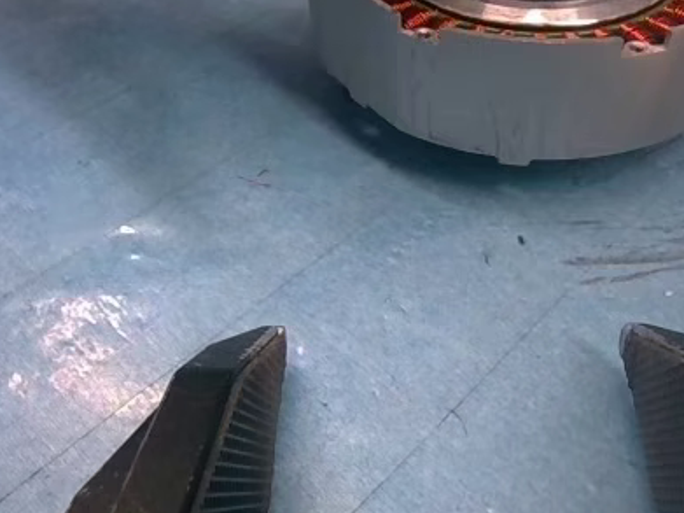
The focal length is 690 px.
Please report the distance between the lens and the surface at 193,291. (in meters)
0.131 m
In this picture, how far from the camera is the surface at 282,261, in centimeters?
13.4 cm
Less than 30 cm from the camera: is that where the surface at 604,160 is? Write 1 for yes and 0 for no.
1
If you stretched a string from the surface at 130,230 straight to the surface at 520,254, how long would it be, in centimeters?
7.8 cm
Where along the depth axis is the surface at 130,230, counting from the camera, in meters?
0.141 m
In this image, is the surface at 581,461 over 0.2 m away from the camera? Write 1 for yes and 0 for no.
0
